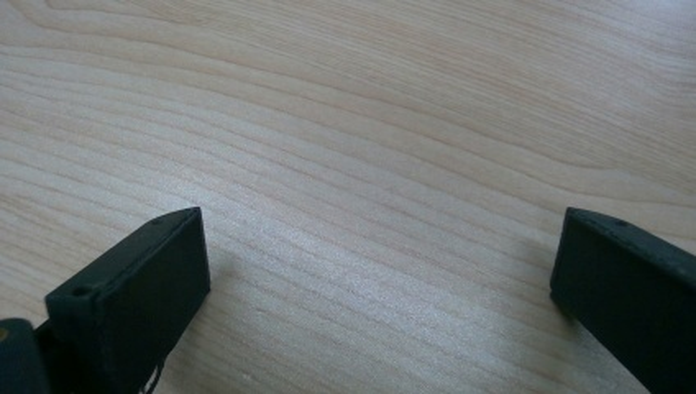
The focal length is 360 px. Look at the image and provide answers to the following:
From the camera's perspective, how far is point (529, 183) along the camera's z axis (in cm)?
11.0

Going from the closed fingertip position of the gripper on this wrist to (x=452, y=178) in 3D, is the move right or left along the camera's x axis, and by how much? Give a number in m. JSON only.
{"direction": "right", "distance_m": 0.024}

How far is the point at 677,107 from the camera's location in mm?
123

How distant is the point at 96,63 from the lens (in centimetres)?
13.4

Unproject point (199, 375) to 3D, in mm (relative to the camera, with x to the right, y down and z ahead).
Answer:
(-36, 44, 87)

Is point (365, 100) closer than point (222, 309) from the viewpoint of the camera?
No

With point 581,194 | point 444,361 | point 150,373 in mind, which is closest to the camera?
point 150,373

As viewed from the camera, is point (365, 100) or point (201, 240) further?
point (365, 100)

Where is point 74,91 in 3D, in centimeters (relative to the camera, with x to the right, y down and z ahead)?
(-9.9, -3.8, 12.8)

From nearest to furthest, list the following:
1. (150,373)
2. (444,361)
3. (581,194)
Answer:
(150,373) → (444,361) → (581,194)

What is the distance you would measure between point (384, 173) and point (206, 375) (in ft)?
0.241

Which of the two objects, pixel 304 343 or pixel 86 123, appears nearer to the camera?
pixel 304 343

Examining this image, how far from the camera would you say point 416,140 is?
11.8 cm

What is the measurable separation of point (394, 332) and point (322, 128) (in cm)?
6.8

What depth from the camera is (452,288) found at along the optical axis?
9.6 cm

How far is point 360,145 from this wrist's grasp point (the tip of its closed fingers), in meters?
0.024

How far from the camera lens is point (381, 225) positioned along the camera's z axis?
10.4 cm

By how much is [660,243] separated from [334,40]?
12.0 centimetres

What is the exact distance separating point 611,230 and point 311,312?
7.0 centimetres

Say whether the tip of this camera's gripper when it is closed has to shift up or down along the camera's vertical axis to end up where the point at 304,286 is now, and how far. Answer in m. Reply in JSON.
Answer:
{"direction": "down", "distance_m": 0.018}

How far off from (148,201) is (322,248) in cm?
5.6

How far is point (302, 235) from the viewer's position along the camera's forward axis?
0.103m

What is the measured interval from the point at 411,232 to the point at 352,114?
4.6cm

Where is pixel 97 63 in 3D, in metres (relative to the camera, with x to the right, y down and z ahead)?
(-0.095, -0.051, 0.134)

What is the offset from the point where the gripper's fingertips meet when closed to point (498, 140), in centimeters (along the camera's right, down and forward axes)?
(4.1, -2.5, 0.5)

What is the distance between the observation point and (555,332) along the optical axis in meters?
0.091

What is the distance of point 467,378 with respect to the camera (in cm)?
8.6
